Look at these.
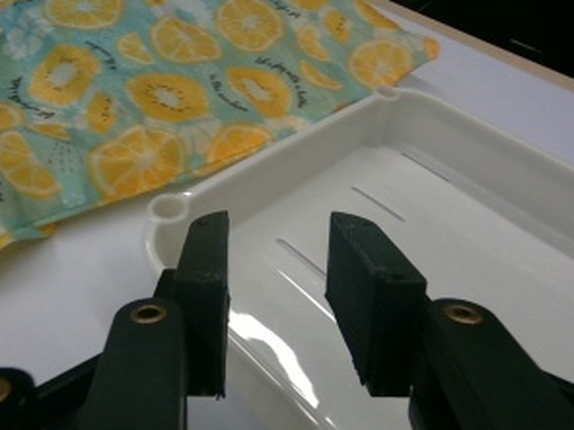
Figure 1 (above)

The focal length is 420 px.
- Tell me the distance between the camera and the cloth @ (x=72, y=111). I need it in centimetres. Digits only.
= 21.5
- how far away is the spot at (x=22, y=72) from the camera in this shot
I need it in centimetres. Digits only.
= 23.2
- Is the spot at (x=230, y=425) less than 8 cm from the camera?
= no
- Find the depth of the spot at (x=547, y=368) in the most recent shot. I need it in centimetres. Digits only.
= 19.4
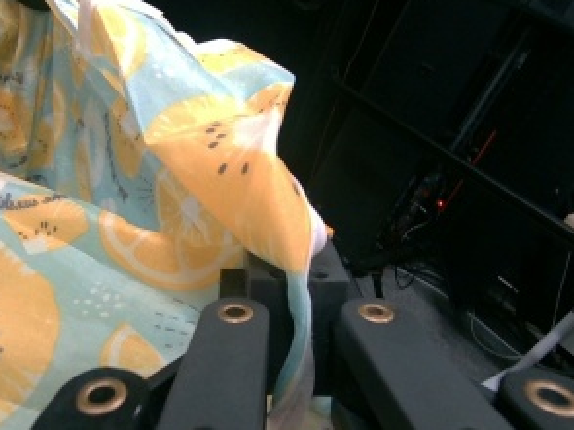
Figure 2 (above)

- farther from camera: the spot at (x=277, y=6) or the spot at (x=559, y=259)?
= spot at (x=559, y=259)
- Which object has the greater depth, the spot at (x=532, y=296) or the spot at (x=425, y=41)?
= spot at (x=532, y=296)
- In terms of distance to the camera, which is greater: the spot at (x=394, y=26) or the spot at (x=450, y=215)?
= spot at (x=450, y=215)
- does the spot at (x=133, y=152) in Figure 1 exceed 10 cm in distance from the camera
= yes
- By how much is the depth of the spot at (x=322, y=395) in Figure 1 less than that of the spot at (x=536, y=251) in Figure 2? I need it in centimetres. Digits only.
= 173.8
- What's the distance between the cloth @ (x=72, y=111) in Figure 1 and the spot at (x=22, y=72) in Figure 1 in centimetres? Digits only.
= 5.2
